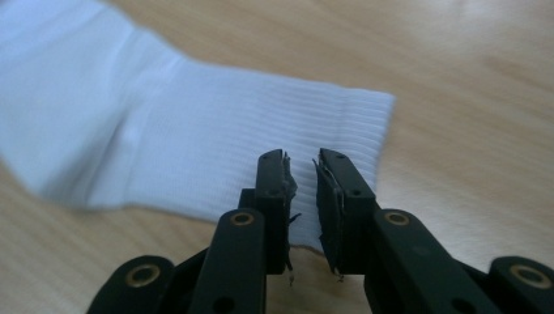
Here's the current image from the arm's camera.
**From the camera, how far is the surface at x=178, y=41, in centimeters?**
15.1 centimeters

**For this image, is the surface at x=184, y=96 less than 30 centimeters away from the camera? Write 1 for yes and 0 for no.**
1

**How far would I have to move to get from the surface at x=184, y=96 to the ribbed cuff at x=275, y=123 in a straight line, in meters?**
0.047 meters

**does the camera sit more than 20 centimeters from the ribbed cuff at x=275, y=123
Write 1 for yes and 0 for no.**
0

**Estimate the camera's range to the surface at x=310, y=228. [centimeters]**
9.6 centimeters

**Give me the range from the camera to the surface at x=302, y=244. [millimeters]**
94 millimeters

